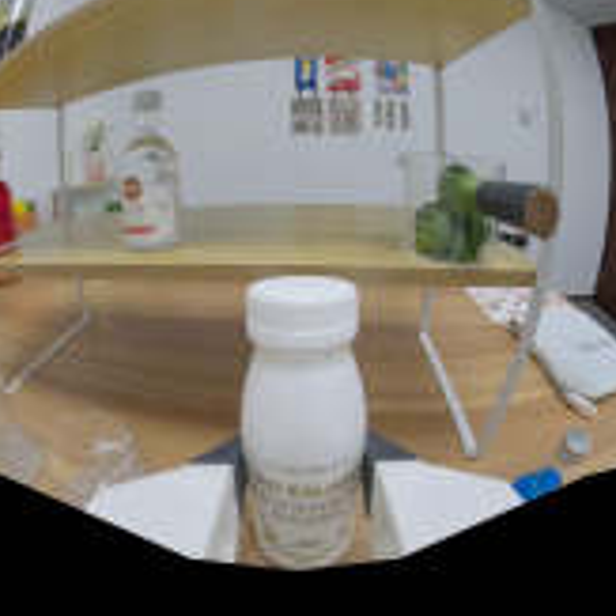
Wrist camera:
(1) Tell me the distance from the viewpoint to the spot at column 413, row 232.
Solution: 16.4 centimeters.
(2) Work out how far the spot at column 232, row 20 is from the camera's viewpoint.
Solution: 16.2 centimeters.
(3) Tell me the distance from the viewpoint to the spot at column 217, row 270.
Solution: 16.1 centimeters.
(4) Please estimate how far the spot at column 217, row 270 lies from the spot at column 262, row 364.
Solution: 7.9 centimeters.
(5) How much is the distance from the spot at column 232, row 20 to the spot at column 232, row 217?
Solution: 16.7 centimeters.
(6) i need the depth for the spot at column 232, row 217
Solution: 27.3 centimeters.
(7) How much more distant from the viewpoint is the spot at column 277, row 175 than the spot at column 262, row 364?
Solution: 175.9 centimeters.
